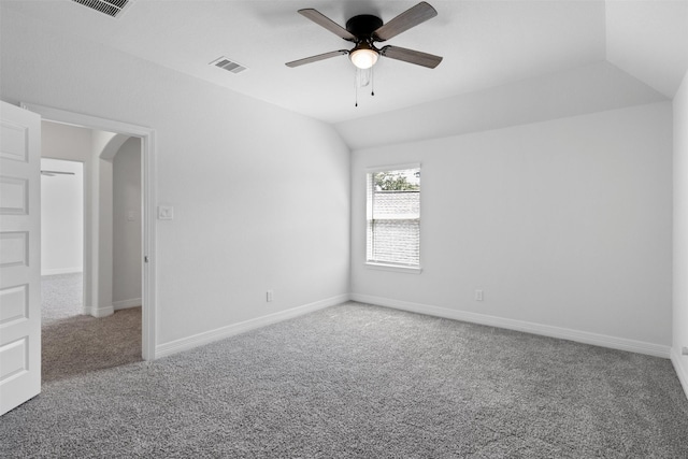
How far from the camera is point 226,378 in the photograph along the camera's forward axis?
9.61 feet

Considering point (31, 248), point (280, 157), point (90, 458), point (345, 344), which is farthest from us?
point (280, 157)

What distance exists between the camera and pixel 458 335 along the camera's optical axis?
3990 mm

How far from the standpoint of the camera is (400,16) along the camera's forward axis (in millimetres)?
2145

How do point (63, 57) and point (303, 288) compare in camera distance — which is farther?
point (303, 288)

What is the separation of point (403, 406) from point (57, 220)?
9784 mm

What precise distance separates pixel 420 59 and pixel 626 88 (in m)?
2.18

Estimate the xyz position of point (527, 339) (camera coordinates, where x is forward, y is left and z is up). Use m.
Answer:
(3.88, -1.95, -1.17)

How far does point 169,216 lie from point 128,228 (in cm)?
229

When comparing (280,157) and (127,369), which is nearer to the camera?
(127,369)

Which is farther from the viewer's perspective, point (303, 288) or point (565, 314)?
point (303, 288)

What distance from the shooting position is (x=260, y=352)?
3.52 meters

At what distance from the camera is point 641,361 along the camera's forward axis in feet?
10.7

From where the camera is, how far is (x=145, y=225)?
11.0 ft

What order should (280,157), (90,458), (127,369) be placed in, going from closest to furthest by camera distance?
(90,458) → (127,369) → (280,157)

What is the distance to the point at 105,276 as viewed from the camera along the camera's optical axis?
4.91 meters

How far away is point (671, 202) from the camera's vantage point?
10.9 feet

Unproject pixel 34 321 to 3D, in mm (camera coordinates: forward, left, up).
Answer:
(2600, 2203, -659)

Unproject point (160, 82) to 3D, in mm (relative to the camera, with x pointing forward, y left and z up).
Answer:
(3387, 1702, 1368)

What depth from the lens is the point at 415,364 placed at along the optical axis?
3195mm

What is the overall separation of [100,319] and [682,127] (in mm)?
6386

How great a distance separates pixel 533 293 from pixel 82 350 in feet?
15.5

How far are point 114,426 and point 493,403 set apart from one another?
2454mm
